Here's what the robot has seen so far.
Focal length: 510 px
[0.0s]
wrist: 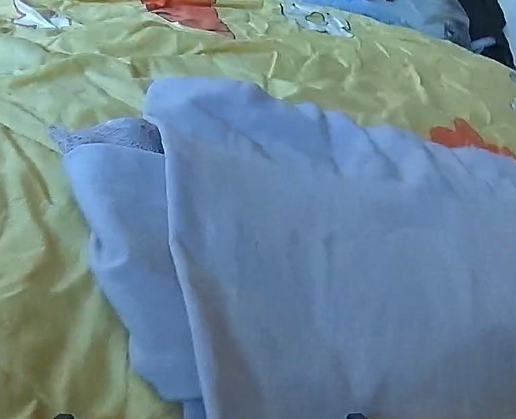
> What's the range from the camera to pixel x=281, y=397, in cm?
15.7
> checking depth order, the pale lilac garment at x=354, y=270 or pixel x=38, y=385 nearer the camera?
pixel x=38, y=385
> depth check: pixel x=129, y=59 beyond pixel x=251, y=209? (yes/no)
Yes
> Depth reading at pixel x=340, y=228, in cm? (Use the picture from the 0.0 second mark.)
24.6
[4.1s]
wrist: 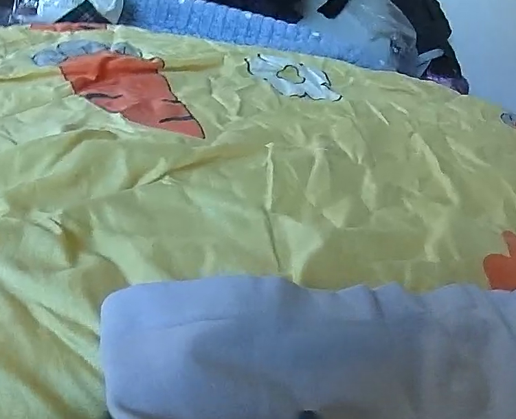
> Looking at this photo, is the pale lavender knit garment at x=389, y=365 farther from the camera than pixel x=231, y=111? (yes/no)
No
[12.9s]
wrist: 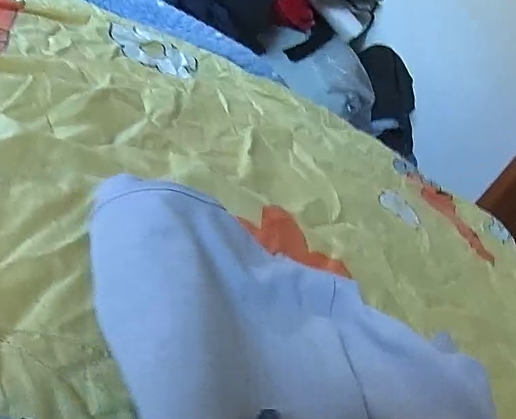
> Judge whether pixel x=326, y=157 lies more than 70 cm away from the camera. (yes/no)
No
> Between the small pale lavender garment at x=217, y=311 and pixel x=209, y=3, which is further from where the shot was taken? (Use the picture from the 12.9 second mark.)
pixel x=209, y=3
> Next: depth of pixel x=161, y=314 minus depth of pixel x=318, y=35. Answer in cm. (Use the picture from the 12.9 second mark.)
-145.0
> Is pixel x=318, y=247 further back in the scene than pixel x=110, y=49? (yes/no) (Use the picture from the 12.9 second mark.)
No
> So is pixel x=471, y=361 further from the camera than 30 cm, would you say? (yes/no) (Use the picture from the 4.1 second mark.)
No
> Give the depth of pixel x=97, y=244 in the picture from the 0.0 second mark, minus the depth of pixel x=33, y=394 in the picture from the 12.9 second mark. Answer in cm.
5.2
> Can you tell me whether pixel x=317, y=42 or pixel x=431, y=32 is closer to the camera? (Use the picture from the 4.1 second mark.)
pixel x=317, y=42
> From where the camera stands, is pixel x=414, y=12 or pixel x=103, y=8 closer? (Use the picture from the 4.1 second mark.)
pixel x=103, y=8
